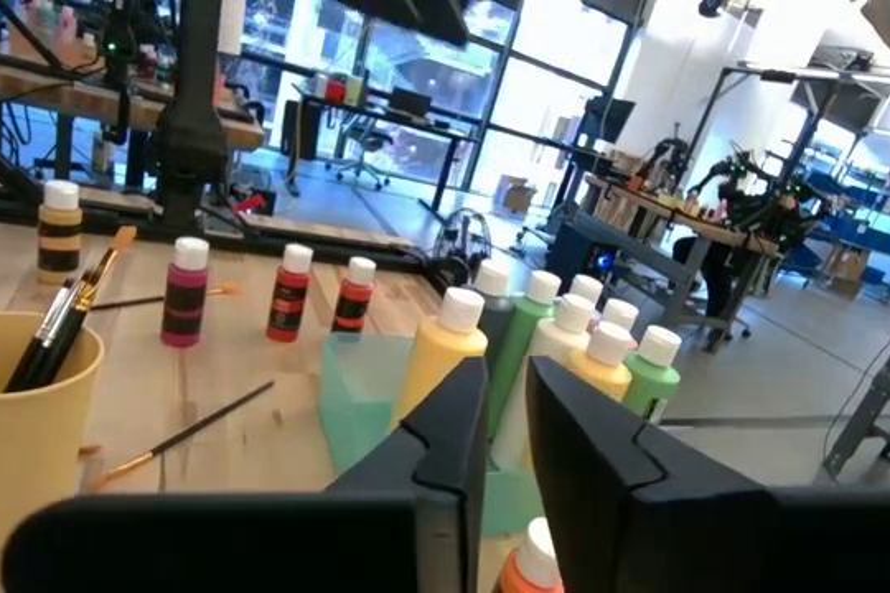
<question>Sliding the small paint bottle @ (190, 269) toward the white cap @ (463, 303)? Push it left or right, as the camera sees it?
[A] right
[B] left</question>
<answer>A</answer>
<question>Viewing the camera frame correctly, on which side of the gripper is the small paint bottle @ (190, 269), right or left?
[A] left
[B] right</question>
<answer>A</answer>
